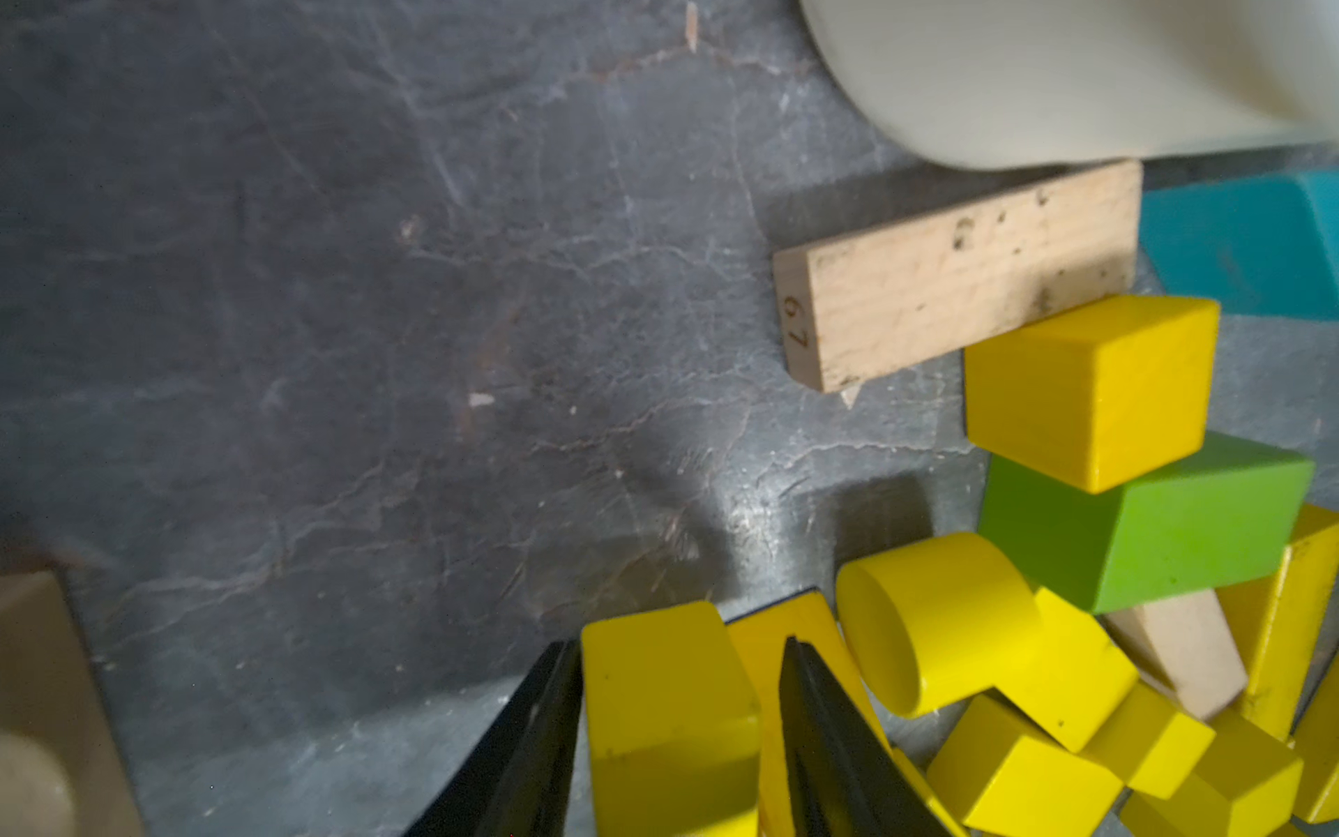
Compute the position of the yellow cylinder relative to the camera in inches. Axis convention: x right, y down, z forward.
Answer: (2.1, 1.5, 3.7)
